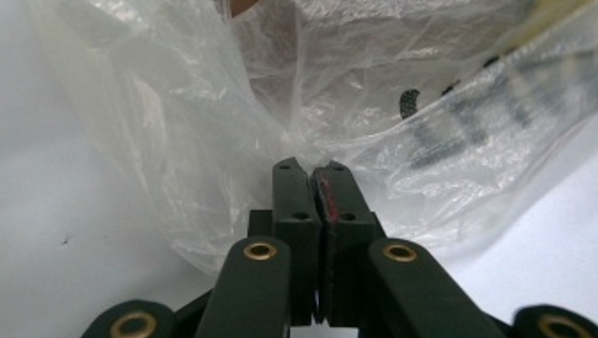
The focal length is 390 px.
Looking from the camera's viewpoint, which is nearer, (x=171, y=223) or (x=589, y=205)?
(x=171, y=223)

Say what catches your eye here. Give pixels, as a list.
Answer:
- crinkled bag film (187, 134)

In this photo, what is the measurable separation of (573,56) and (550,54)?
1.1 centimetres

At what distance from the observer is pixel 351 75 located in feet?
0.419

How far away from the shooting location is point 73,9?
0.101 m

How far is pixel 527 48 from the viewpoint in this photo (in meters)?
0.166

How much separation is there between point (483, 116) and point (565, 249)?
1.92 inches

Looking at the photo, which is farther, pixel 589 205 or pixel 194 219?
pixel 589 205

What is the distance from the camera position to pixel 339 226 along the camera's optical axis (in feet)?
0.241

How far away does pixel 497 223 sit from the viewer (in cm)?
11.7

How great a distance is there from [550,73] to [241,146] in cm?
13.7

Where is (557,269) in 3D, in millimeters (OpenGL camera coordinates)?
(75, -29, -118)

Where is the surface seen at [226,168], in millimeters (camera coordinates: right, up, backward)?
(-18, 0, -96)

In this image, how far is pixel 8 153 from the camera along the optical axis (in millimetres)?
96

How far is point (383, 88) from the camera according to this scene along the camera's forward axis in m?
0.129

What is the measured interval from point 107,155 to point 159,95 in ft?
0.069

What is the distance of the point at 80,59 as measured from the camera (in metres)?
0.099

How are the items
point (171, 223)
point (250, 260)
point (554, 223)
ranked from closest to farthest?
point (250, 260), point (171, 223), point (554, 223)
